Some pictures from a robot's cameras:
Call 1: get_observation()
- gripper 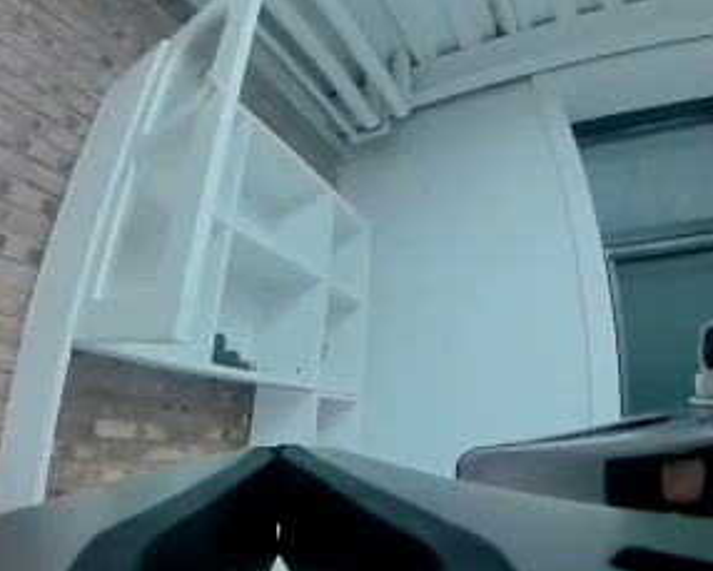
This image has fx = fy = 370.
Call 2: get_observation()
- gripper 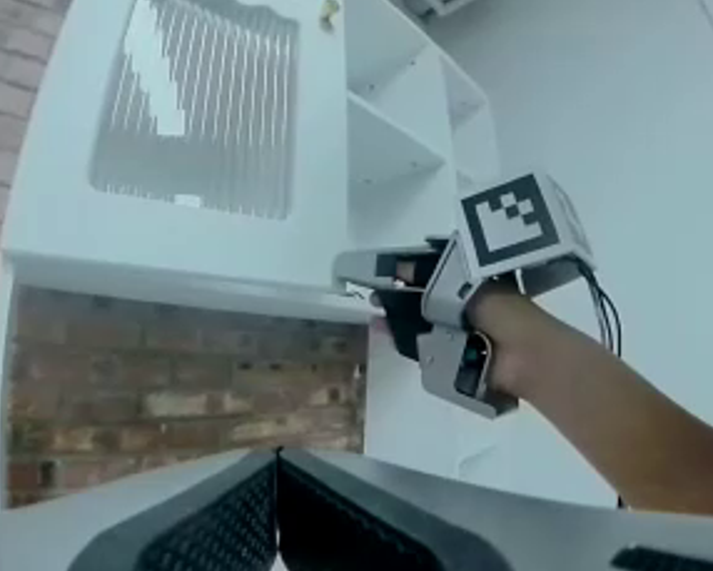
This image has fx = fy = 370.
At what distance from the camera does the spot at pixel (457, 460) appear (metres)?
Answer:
Approximately 0.70 m.
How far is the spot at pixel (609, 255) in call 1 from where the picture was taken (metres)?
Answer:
Approximately 1.60 m.
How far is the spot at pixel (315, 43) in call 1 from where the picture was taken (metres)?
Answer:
Approximately 1.33 m.
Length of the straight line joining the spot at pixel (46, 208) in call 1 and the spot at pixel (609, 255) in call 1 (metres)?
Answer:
Approximately 2.06 m.
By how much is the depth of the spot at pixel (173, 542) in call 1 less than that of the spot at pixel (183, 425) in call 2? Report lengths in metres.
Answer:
0.55 m.
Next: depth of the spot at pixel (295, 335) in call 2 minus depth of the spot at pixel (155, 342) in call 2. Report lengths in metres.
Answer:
Approximately 0.25 m.
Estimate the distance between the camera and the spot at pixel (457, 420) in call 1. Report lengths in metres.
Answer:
Approximately 1.42 m.
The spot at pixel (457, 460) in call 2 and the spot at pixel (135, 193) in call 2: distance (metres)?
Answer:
Approximately 0.70 m.
